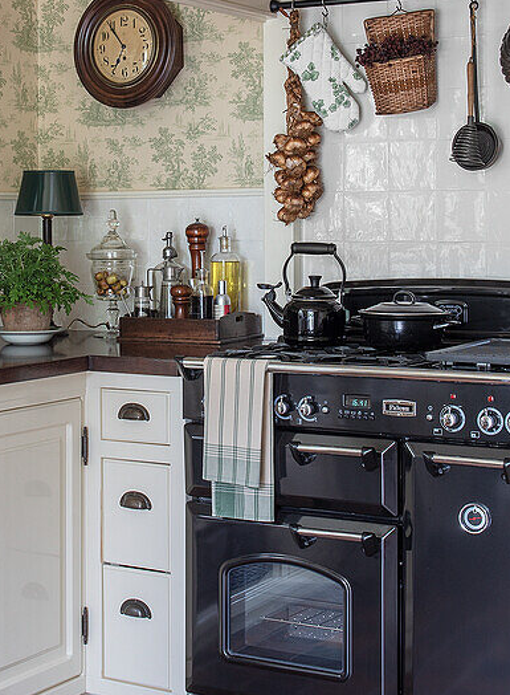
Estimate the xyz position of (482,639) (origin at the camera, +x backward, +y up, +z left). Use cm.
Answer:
(-323, -67, -52)

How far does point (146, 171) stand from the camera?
4460 mm

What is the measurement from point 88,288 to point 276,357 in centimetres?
138

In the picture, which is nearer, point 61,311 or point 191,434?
point 191,434

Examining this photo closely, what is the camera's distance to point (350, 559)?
131 inches

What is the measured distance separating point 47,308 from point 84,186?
2.45 ft

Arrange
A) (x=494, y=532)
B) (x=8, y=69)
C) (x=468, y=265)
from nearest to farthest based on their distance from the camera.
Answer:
(x=494, y=532)
(x=468, y=265)
(x=8, y=69)

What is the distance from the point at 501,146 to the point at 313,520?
1.17m

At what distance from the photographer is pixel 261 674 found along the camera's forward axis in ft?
11.5

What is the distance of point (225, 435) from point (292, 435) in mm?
169

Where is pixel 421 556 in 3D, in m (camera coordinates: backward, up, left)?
(-3.27, -0.49, -0.39)

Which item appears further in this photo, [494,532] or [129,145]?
[129,145]

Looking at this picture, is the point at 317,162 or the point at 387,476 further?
the point at 317,162

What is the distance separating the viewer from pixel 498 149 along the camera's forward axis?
375 centimetres

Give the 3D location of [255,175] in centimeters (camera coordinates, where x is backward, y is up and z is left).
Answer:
(-423, 54, 0)

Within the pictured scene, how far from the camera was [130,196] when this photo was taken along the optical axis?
177 inches

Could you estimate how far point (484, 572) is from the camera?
126 inches

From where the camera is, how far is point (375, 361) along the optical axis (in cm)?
333

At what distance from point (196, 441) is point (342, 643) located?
2.04ft

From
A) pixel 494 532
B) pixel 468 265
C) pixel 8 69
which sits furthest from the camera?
pixel 8 69

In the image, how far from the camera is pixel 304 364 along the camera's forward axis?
3354 millimetres

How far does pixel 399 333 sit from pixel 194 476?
0.65 m

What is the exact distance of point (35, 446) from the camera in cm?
360
